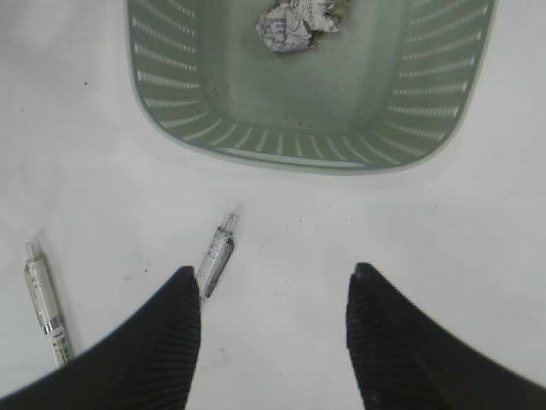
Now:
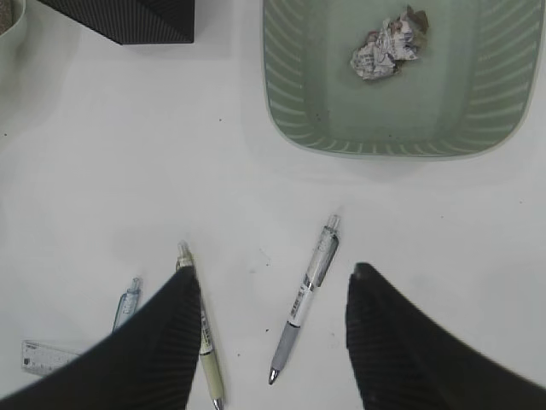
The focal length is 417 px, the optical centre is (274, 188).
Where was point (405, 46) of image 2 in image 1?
[325, 14]
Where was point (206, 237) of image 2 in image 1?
[66, 235]
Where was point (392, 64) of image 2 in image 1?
[308, 35]
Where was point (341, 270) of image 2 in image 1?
[234, 279]
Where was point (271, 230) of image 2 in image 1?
[152, 229]
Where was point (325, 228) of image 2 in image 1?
[218, 230]
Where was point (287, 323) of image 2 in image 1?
hidden
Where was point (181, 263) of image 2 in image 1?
[30, 268]
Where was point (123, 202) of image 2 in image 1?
out of view
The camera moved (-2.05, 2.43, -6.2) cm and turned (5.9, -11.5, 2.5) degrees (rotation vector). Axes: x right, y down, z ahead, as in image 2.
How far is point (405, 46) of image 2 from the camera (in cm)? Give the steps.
Same point in image 1: (325, 14)
Lens distortion: small
Corrected for the turn = (325, 14) rotated by (-5.9, 11.5, -2.5) degrees = (403, 52)
Parallax in y = 52 − 46 = 6 px, too small to triangulate
Depth ≈ 30.1 cm
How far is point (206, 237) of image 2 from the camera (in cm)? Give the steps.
Same point in image 1: (66, 235)
Lens distortion: small
Corrected for the turn = (66, 235) rotated by (-5.9, 11.5, -2.5) degrees = (163, 281)
Parallax in y = 281 − 237 = 44 px
Pixels from centre = 281 − 188 = 93 px
Depth = (focal length × move down − pixels from centre × move ahead) ÷ parallax = (417 × 2.43 − 93 × (-6.2)) ÷ 44 = (1013.31 − (-576.6)) ÷ 44 = 1589.91 ÷ 44 = 36.1 cm
